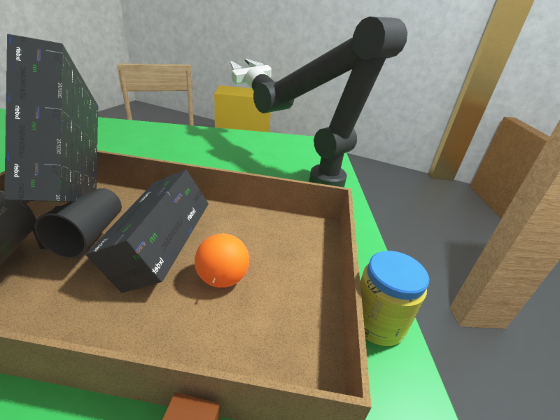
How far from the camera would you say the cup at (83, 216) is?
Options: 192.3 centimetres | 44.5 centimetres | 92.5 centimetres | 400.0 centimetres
44.5 centimetres
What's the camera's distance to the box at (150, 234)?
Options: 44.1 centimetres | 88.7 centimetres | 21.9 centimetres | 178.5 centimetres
44.1 centimetres
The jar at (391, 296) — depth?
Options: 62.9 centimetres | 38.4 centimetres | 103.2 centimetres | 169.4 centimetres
38.4 centimetres
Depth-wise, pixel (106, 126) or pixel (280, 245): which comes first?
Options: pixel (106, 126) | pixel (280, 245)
pixel (280, 245)
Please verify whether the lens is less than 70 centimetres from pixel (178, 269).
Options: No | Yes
Yes
